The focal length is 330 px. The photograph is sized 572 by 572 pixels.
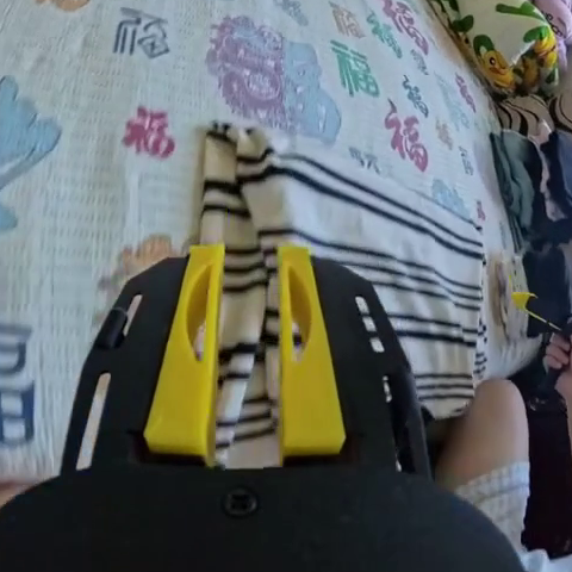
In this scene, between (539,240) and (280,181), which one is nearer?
(280,181)

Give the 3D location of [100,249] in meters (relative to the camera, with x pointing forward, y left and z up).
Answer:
(0.208, 0.128, 0.023)

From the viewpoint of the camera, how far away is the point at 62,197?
0.195 meters

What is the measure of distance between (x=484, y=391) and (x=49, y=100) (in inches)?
30.17

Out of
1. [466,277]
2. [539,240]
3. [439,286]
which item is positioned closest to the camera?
[439,286]

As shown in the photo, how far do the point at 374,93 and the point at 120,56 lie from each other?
36.9cm

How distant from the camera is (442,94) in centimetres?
62.2

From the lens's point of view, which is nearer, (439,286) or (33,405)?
(33,405)

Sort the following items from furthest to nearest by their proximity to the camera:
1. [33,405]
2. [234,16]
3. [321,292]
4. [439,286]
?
[439,286], [234,16], [33,405], [321,292]

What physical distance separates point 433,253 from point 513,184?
1.876 feet

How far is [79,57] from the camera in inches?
7.81

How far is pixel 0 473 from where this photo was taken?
15.4cm

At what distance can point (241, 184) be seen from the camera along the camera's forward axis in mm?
274

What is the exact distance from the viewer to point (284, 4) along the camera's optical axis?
1.175ft

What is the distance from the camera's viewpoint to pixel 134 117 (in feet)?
0.741

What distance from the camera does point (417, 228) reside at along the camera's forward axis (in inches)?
16.05

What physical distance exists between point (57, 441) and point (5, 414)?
0.128 feet

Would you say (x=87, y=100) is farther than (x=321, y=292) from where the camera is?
Yes

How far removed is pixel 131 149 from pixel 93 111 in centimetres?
4.6

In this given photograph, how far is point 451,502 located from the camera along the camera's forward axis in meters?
0.052

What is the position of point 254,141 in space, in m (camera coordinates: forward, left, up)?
(0.270, 0.026, 0.125)

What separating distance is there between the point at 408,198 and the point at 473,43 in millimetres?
953

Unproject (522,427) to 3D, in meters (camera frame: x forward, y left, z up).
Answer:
(0.500, -0.427, -0.264)
